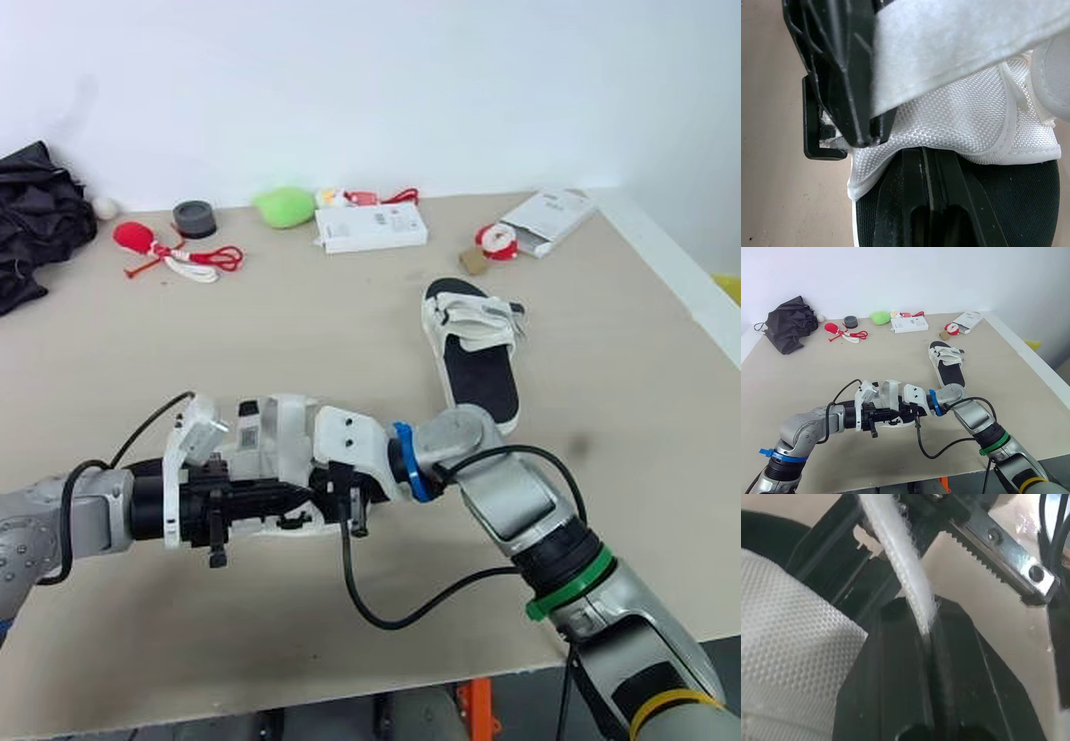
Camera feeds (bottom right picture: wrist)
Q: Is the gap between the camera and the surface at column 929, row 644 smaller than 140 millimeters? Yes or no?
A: yes
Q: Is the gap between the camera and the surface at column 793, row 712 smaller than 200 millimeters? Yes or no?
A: yes
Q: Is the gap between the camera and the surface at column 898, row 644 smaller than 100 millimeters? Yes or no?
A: yes
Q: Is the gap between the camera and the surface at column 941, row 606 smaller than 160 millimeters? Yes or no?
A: yes
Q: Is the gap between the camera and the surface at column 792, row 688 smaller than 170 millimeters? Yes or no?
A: yes
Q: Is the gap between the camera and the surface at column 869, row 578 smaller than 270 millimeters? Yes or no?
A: yes
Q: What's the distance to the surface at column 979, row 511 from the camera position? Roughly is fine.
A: roughly 111 millimeters
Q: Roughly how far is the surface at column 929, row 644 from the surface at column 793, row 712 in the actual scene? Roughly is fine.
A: roughly 32 millimeters
